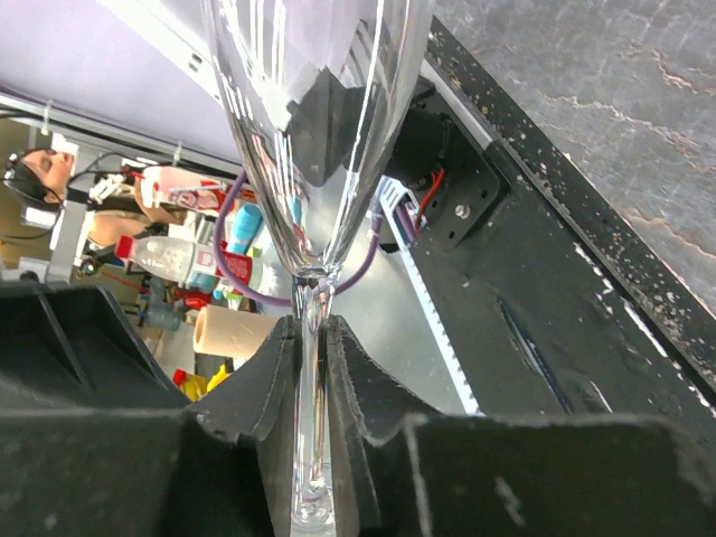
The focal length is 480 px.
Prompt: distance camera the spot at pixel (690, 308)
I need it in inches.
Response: 9.3

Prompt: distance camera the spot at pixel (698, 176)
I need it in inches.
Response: 9.6

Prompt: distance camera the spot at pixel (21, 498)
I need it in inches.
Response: 1.1

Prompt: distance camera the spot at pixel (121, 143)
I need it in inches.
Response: 26.3

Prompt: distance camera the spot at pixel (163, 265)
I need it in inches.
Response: 26.3

